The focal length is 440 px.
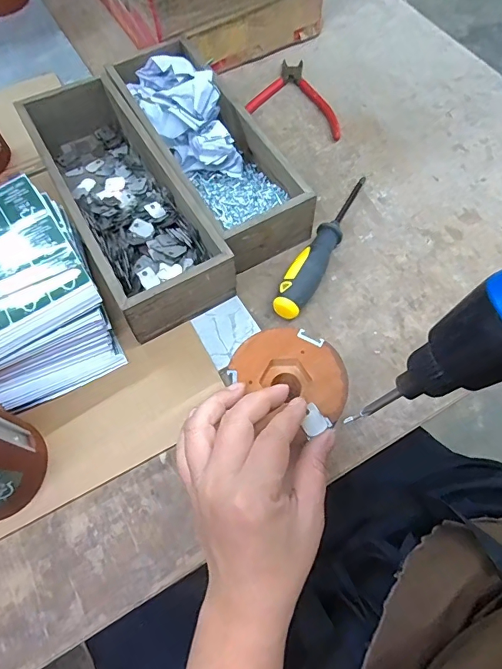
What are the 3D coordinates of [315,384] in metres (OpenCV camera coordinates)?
(0.042, 0.033, 0.283)

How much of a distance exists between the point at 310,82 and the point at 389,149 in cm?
14.2

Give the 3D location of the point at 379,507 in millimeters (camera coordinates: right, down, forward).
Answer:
(112, 150, 380)

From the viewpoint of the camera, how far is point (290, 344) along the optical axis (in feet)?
0.970

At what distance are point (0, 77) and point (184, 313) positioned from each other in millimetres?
455

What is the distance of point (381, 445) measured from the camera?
0.362 meters

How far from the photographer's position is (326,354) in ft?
0.954

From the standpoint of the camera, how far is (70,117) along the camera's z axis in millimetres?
463

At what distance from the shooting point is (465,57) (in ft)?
1.841

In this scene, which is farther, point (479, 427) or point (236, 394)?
point (479, 427)

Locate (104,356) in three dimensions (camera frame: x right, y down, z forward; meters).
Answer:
(-0.127, 0.019, 0.380)

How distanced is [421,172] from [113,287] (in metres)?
0.358

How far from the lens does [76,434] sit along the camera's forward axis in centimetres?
36.0

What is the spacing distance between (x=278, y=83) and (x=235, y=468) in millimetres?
506

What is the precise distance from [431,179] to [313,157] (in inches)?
5.24

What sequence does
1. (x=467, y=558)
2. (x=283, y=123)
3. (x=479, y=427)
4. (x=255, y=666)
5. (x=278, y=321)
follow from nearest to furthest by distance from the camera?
(x=255, y=666) → (x=467, y=558) → (x=278, y=321) → (x=283, y=123) → (x=479, y=427)

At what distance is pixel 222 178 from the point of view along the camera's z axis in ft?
1.544

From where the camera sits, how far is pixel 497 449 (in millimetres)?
1009

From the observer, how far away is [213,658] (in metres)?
0.223

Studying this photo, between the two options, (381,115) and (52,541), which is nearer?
(52,541)

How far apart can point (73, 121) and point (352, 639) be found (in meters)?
0.531

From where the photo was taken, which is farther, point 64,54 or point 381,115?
point 64,54

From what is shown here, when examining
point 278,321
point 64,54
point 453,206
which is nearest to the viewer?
point 278,321
